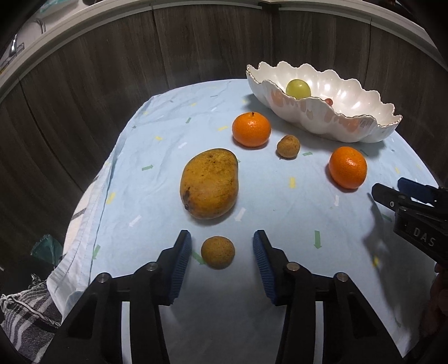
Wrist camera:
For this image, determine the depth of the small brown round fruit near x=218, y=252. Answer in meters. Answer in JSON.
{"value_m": 0.106}
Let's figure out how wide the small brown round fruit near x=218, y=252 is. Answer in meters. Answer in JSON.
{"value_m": 0.023}
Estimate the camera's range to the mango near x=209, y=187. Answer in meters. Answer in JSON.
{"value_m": 0.120}
